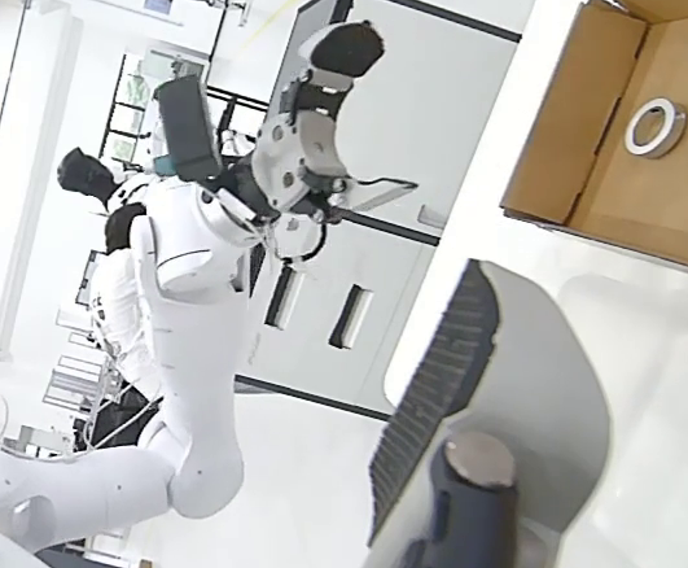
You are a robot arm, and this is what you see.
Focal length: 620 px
Q: I'm wondering how far pixel (403, 235) is from pixel (465, 84). Give it in millimeters. No need to be exact.
A: 280 mm.
Q: What distance is there between pixel (411, 131) and pixel (683, 170)? Give it in millimeters. No need to be exact.
A: 619 mm.
Q: Pixel (487, 523) is how far from the camera? Give it in millimeters. No need to be exact.
A: 85 mm.
Q: Please tell me whether pixel (465, 84) or pixel (84, 117) is farther from the camera.
A: Pixel (84, 117).
Q: Estimate how far from the lens pixel (411, 131) is. Give it in millimeters. No need to be exact.
A: 1160 mm.
Q: How far from the camera would you say pixel (683, 170) is? Give it in millimeters. No need to be exact.
A: 588 mm.
Q: distance from pixel (25, 379) to pixel (84, 117)? Give it in millimeters. No need to be exact.
A: 2820 mm.
Q: Find which of pixel (25, 379) and pixel (403, 235) lies farther from the camera.
A: Pixel (25, 379).
